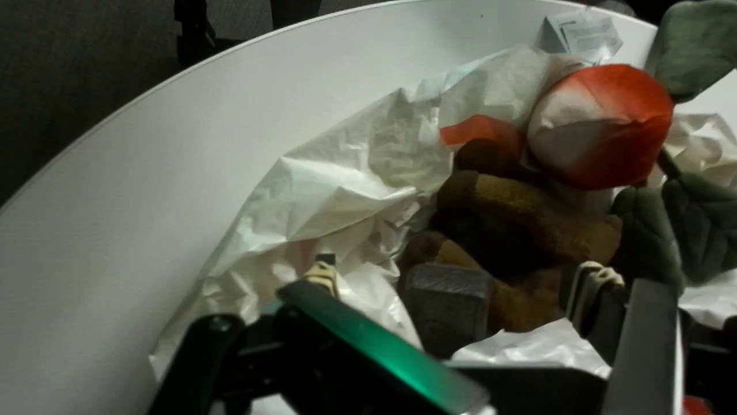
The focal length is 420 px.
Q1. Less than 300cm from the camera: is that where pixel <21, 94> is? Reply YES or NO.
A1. YES

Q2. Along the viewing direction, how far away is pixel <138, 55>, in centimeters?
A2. roughly 131.1cm

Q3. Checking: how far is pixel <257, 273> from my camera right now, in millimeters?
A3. roughly 222mm

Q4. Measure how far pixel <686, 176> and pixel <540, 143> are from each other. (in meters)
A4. roughly 0.108m

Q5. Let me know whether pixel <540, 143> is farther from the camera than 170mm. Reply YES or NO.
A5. YES

